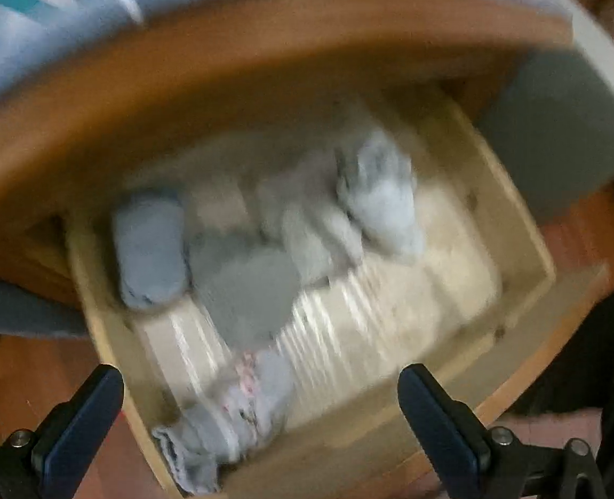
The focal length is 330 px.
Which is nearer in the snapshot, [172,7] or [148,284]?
[172,7]

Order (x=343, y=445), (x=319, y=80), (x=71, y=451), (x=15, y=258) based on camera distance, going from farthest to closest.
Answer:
(x=343, y=445) > (x=15, y=258) > (x=319, y=80) > (x=71, y=451)

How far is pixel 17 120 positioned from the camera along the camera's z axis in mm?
55

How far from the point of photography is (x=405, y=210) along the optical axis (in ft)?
0.825

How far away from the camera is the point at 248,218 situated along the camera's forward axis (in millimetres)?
289

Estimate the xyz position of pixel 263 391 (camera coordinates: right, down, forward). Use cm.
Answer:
(-3.1, 10.7, 23.1)

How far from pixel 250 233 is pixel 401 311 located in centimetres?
15.1

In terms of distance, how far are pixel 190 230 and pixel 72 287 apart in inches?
4.48

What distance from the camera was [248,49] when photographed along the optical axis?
79 millimetres

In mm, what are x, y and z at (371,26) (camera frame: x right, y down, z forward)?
(24, -74, 90)

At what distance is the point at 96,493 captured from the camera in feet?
1.261

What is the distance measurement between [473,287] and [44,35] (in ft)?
1.158

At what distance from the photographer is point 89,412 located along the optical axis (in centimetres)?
6.9

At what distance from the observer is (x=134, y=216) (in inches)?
9.19

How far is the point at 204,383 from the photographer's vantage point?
0.238 metres

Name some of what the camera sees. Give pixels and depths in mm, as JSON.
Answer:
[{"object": "wooden drawer", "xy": [524, 250], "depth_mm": 261}]

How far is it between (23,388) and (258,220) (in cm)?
57.7

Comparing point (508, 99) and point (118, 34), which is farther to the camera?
point (508, 99)
